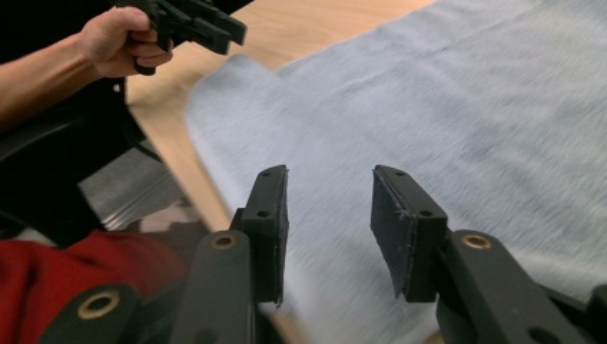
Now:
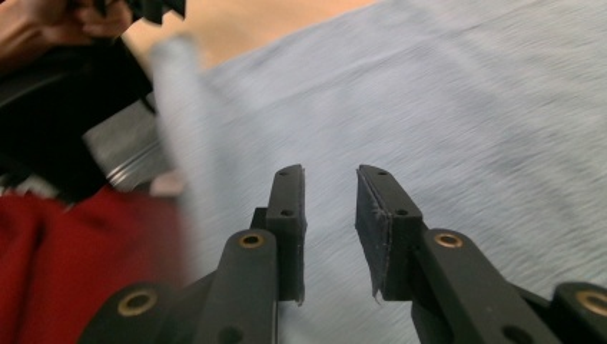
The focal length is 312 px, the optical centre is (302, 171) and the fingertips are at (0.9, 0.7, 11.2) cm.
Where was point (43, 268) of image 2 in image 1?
[36, 306]
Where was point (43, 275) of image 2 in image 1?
[36, 313]
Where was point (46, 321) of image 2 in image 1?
out of view
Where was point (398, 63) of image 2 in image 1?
[382, 81]
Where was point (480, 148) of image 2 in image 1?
[455, 142]
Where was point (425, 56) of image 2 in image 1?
[405, 73]
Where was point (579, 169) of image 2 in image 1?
[533, 154]
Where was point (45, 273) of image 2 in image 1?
[37, 310]
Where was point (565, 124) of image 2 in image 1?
[522, 118]
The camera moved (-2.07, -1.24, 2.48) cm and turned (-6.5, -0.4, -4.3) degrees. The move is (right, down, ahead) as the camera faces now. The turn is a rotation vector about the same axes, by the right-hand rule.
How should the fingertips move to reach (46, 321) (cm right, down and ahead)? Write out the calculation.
Same point in image 1: out of view, so can't triangulate
Depth by eye ≈ 20.4 cm
Right of the camera ≈ -16.9 cm
Down from the camera ≈ 9.9 cm
From the fingertips = (right, down, depth) − fingertips = (-16.9, 9.9, 20.4) − (0.9, 0.7, 11.2) = (-17.8, 9.2, 9.2) cm
Would closing now pinch that exact spot? no
